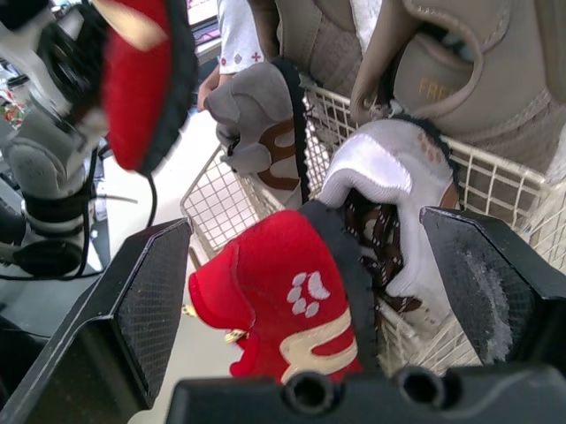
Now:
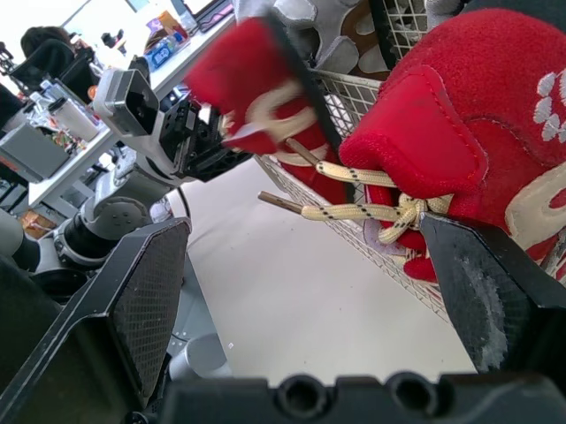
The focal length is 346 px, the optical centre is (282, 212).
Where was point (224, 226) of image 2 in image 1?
hidden
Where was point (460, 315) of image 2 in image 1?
on the gripper
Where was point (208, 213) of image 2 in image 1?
hidden
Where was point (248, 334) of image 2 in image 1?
hidden
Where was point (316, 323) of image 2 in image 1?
hidden
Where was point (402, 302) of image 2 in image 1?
hidden
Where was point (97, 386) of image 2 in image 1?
on the gripper
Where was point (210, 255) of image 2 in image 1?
hidden
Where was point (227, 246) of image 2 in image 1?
hidden
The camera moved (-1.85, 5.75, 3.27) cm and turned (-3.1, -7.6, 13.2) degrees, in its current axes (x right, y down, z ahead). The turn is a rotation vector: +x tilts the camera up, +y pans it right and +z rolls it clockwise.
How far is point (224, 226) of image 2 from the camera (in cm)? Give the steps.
Match in image 1: hidden, so can't triangulate
Depth ≈ 44.2 cm
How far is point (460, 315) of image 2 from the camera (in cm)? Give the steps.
Match in image 1: it moves with the camera, so can't triangulate
Depth ≈ 8.3 cm
